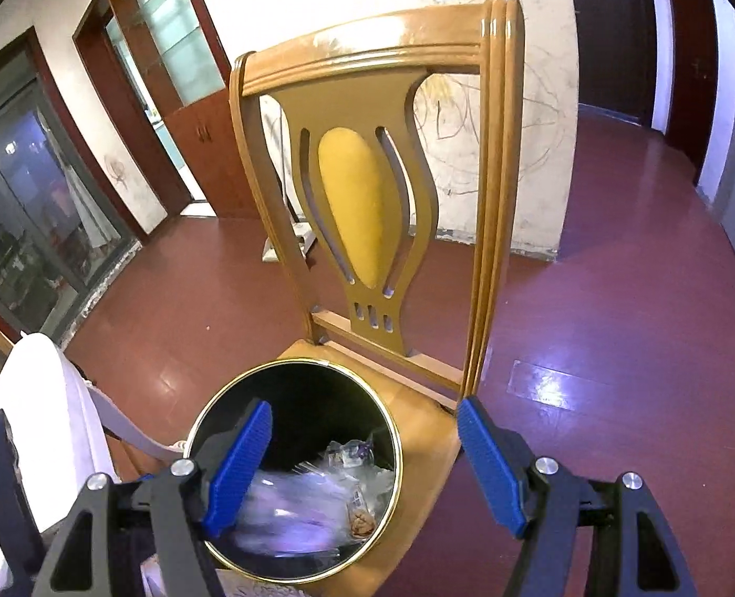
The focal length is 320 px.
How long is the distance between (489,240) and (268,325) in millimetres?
1192

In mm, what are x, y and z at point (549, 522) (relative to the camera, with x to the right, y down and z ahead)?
(41, 50, 50)

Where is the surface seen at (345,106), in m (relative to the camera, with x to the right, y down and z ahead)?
(-0.024, -0.212, 0.308)

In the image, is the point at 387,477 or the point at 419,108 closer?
the point at 387,477

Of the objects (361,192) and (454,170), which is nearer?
(361,192)

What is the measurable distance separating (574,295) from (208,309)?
1681 mm

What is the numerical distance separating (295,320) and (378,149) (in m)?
1.070

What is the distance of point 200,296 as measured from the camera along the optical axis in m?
1.599

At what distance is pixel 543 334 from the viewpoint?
1.004 metres

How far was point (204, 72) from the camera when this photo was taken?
1357mm

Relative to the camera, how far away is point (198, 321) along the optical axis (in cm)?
147.4

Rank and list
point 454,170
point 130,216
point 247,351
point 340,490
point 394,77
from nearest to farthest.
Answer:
point 394,77 → point 340,490 → point 454,170 → point 247,351 → point 130,216

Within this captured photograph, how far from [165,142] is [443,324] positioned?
275.7 cm

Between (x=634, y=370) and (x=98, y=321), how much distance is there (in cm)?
315.0

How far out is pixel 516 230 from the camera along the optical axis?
3.911ft

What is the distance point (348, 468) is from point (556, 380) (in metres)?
0.829

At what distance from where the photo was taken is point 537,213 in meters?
1.091

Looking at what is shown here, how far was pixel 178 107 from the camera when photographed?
5.157 ft

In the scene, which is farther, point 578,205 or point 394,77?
point 578,205

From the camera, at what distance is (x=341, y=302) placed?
132.3 centimetres

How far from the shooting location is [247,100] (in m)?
0.385

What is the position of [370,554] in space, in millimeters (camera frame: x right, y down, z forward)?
(5, 399, 386)

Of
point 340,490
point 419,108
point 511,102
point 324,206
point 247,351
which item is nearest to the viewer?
point 511,102
